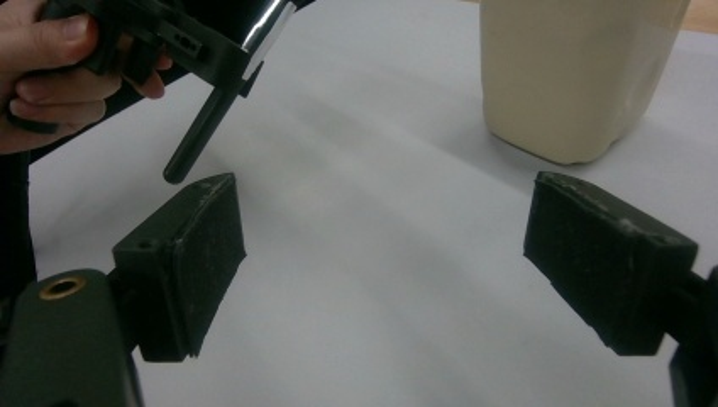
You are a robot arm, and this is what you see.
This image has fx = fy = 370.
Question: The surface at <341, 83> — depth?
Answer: 372 mm

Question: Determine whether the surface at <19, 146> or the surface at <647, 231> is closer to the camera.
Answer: The surface at <647, 231>

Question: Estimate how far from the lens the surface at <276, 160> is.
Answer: 315 mm

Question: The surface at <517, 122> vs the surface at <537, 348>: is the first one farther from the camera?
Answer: Yes

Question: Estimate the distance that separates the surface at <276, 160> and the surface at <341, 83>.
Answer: 114 mm

